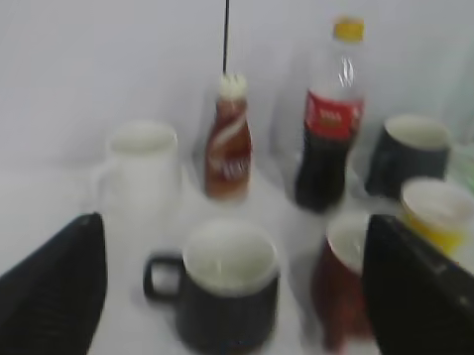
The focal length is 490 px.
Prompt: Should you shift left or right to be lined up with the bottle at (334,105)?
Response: Right

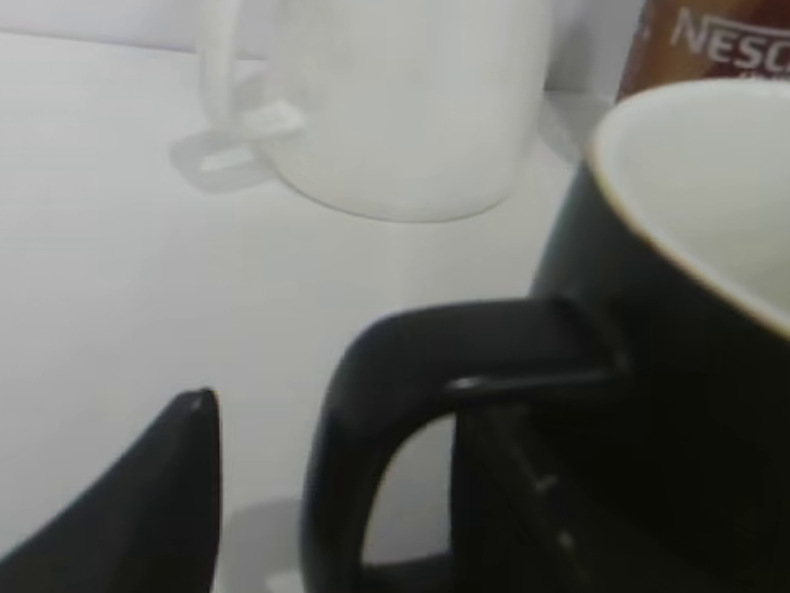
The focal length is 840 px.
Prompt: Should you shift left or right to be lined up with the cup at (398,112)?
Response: Right

